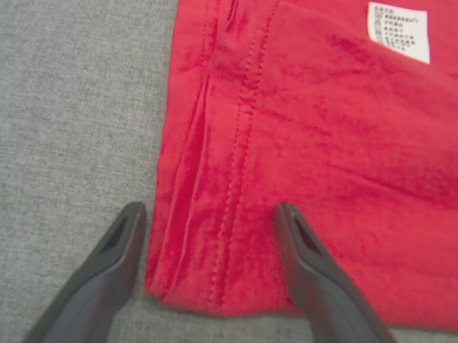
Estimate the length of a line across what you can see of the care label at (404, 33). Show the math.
Physical size ≈ 2.6 cm
Endpoints: (368, 27), (427, 37)
Apparent size = √((427 − 368)² + (37 − 27)²) = 60 px
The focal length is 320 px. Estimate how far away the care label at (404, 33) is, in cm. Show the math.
Distance = focal length × physical size / apparent size = 320 × 2.6 / 60 = 13.9 cm
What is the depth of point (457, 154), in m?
0.11
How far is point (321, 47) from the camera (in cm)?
11.8
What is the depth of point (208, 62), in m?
0.12
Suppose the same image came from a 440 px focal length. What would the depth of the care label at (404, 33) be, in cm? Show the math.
Distance = focal length × physical size / apparent size = 440 × 2.6 / 60 = 19.1 cm
